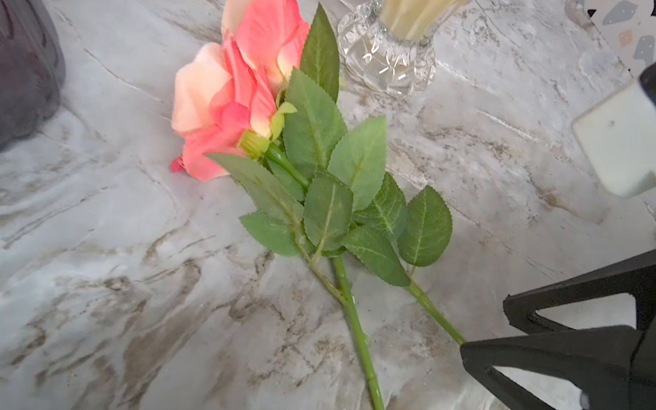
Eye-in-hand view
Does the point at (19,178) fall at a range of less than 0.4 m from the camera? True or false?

True.

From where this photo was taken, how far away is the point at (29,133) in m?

~0.197 m.

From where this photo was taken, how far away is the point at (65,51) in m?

~0.238 m.

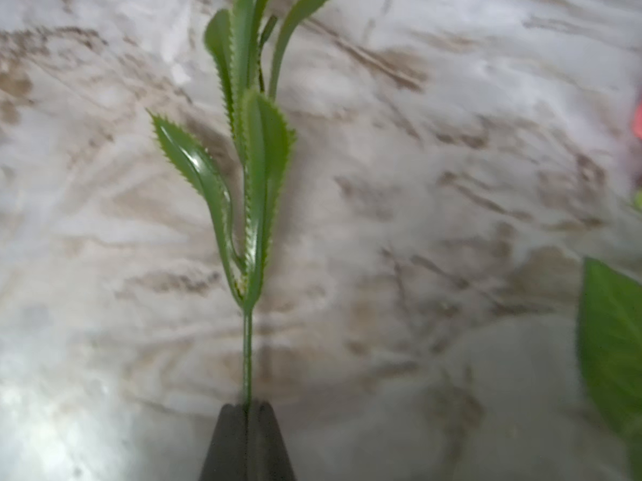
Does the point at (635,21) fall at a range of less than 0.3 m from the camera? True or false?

True.

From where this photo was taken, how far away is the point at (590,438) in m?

~0.125 m.

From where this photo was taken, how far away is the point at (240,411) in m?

~0.091 m.

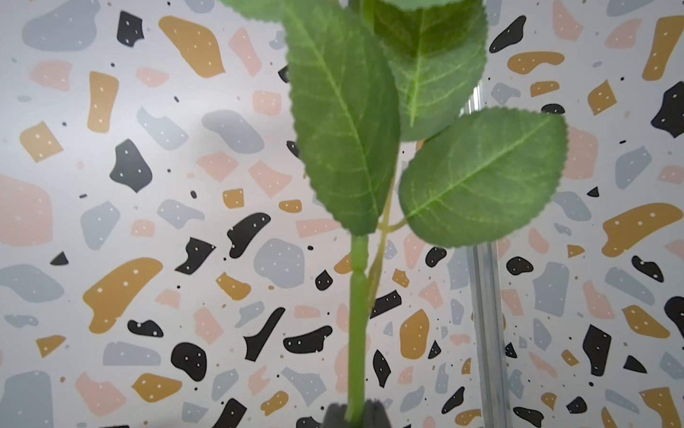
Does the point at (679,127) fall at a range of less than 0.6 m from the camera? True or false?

True.

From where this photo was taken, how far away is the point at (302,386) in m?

~0.378 m.

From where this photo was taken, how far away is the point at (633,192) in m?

~0.322 m.

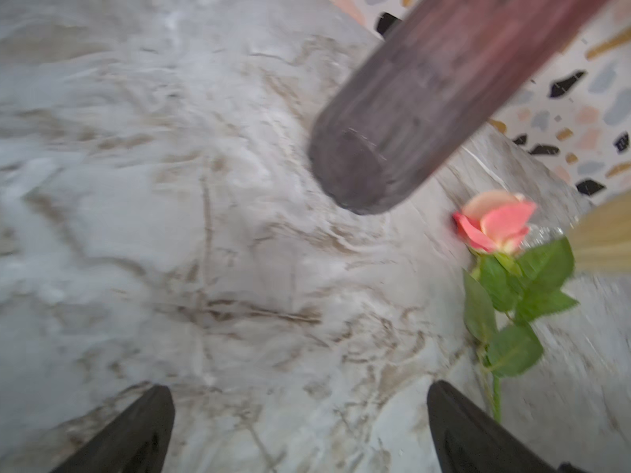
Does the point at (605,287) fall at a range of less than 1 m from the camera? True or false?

True.

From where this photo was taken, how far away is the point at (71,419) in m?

~0.111 m.

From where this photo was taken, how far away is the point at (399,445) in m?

~0.183 m.

